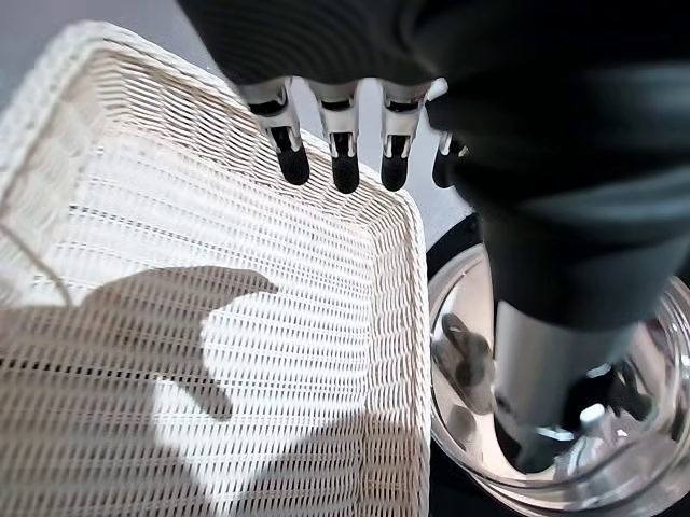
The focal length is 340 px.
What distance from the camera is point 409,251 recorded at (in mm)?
327

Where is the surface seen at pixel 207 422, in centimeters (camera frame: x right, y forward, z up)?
(-10.2, 23.9, -10.3)

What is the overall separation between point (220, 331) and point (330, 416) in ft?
0.400

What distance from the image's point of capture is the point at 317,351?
0.997ft

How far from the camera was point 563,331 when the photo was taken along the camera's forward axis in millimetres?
67

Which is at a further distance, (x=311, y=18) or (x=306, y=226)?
(x=306, y=226)

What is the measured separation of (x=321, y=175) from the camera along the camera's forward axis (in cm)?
30.7

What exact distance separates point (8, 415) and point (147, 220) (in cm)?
13.7

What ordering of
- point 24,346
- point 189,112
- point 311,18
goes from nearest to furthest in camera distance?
point 311,18 → point 24,346 → point 189,112

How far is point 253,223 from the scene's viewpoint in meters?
0.294

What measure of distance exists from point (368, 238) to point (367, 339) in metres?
0.108

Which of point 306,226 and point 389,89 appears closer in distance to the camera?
point 389,89

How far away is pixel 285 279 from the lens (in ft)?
0.983

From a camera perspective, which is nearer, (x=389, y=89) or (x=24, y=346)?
(x=389, y=89)

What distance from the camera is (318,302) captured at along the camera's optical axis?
0.316 metres

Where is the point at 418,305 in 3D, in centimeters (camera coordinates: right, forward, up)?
(6.0, 30.4, -2.5)

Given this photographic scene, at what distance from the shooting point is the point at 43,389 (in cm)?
18.7

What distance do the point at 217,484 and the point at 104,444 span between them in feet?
0.256

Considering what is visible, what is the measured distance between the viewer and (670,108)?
43mm

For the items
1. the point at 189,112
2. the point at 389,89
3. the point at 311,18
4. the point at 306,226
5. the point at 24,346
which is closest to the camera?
the point at 311,18

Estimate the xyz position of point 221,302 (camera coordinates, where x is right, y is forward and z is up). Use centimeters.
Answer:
(-10.2, 26.2, -1.9)

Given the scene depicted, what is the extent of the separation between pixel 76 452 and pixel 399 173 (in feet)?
0.773

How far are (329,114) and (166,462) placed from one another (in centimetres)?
23.2
